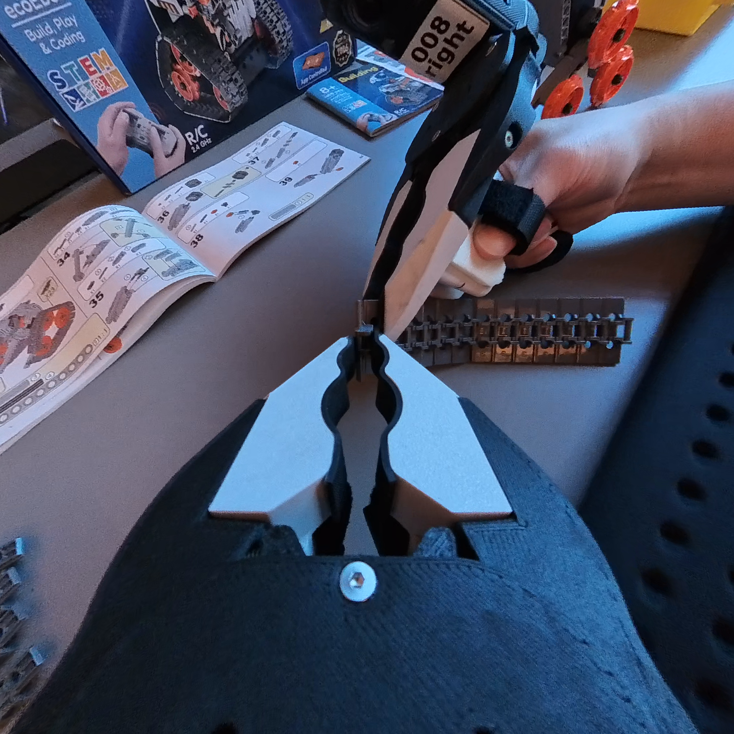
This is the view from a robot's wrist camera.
From where the camera stands, is the open instruction booklet at (166, 246) or the small link at (363, 332) closer?
Answer:
For the open instruction booklet at (166, 246) versus the small link at (363, 332), closer to the camera is the small link.
Tell me by how much pixel (77, 166) is farther from the camera than pixel (90, 121). A rough figure will do.
Answer:
The range offset of pixel (77, 166) beyond pixel (90, 121) is 3 in.
In terms of distance to the camera, which is greater: pixel (324, 518) or pixel (648, 257)?
Answer:
Comparing pixel (648, 257) and pixel (324, 518), the more distant object is pixel (648, 257).
Give the depth of pixel (168, 72) relative to the camera. A rough figure will do.
Answer:
The range from the camera to pixel (168, 72) is 10 in.
Say the depth of pixel (513, 363). A rough figure will do.
Answer:
The depth of pixel (513, 363) is 7 in.
0.8 in: is pixel (296, 689) farther than that from the camera?
Answer:
yes
